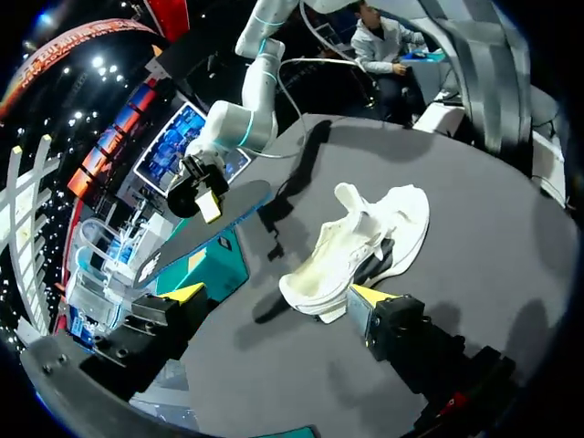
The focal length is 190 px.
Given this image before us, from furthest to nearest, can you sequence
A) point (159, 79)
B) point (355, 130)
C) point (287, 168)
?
point (159, 79) > point (287, 168) > point (355, 130)

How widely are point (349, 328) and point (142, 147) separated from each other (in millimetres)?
6035

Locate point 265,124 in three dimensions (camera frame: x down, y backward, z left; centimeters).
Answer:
(-21.4, -40.2, 4.7)

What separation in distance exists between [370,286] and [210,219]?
264 millimetres

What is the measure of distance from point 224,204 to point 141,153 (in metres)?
5.870

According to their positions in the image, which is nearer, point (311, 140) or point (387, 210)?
point (387, 210)

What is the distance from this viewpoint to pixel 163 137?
416.3 cm

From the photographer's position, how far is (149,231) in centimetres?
400.4

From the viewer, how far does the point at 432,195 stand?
0.293 metres

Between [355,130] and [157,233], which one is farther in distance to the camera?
[157,233]

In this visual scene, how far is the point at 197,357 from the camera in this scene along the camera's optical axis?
0.415 metres

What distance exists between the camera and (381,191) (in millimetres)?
383

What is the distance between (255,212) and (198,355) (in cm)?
50.9

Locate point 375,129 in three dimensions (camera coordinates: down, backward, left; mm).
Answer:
(-277, -508, -278)

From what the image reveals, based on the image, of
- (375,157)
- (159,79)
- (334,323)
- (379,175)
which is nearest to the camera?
(334,323)

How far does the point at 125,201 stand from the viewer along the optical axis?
4369 millimetres

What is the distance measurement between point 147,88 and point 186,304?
6.081 m

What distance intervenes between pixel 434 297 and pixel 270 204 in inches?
20.61

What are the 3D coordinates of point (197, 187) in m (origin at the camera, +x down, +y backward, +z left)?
(-0.046, -0.263, 0.131)

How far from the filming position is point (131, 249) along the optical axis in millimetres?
4101

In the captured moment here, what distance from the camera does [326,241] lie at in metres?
0.284

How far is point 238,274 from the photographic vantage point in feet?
1.536

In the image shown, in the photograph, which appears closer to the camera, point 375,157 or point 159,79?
point 375,157
